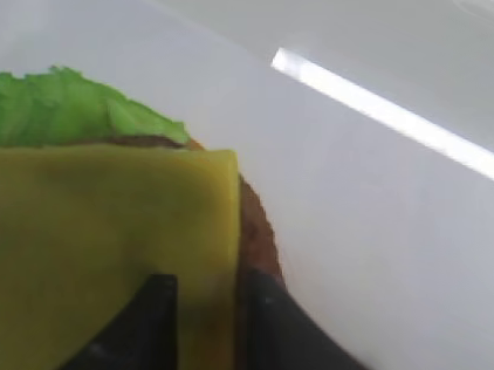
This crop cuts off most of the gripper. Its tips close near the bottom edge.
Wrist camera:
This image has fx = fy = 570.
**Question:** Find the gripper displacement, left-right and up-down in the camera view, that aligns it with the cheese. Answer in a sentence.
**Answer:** Along its own axes, the gripper should go toward the cheese by 0.042 metres left and 0.015 metres up.

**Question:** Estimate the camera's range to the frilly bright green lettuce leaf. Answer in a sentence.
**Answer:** Relative to the camera, the frilly bright green lettuce leaf sits at a depth of 0.159 metres.

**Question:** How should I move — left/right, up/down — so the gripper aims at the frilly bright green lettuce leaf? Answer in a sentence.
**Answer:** Lining the jaws up with the frilly bright green lettuce leaf requires a translation of 0.043 metres left and 0.040 metres up.

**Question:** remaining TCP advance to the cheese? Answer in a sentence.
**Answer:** The forward offset of the cheese from the gripper's fingertips along the gripper's axis is 0.025 metres.

